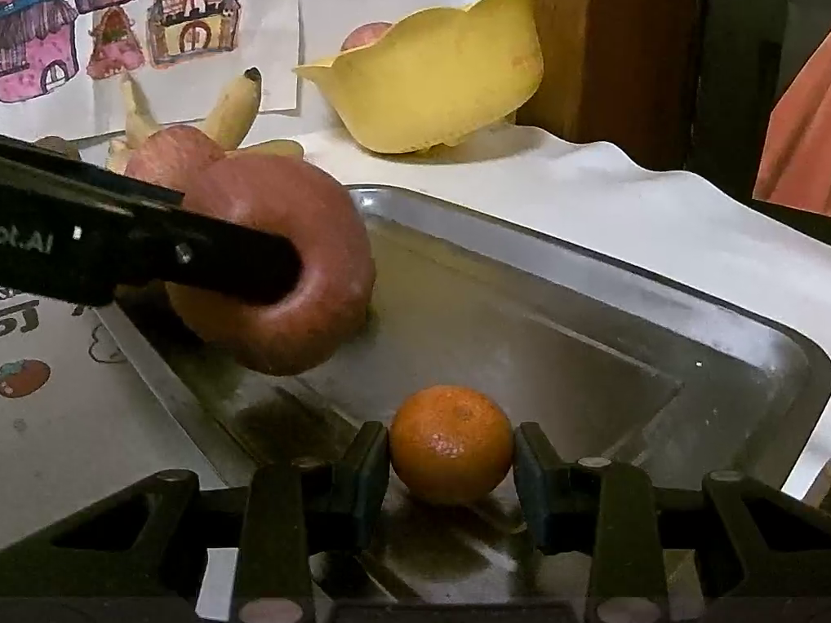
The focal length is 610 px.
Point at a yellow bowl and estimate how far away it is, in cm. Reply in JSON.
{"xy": [446, 73], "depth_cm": 40.9}
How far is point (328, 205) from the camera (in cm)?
18.2
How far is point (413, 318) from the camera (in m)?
0.27
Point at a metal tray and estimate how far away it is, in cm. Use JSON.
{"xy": [628, 364], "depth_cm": 23.6}
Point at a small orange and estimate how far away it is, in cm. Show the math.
Position in the image: (451, 437)
Edge pixels: (451, 386), (451, 505)
Span in the image = 505 − 386 = 119 px
Physical span ≈ 2.9 cm
Distance from the camera = focal length × physical span / span in the image = 610 × 2.9 / 119 = 14.9 cm
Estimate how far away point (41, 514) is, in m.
0.15
